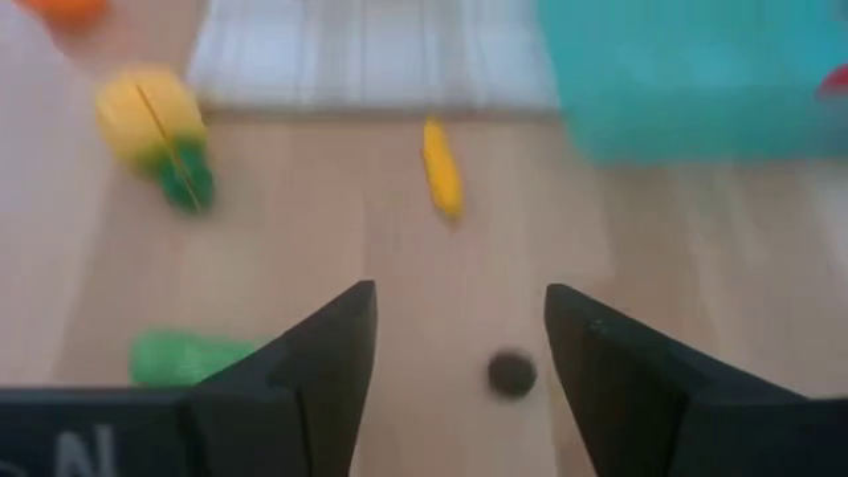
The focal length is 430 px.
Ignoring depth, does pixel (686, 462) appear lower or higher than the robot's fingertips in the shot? lower
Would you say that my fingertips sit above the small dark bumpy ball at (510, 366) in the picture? yes
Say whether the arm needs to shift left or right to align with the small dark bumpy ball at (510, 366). right
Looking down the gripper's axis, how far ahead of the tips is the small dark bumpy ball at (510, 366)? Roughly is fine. around 0.08 metres
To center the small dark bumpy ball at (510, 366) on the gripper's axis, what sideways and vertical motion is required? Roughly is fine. 0.03 metres to the right; 0.08 metres down
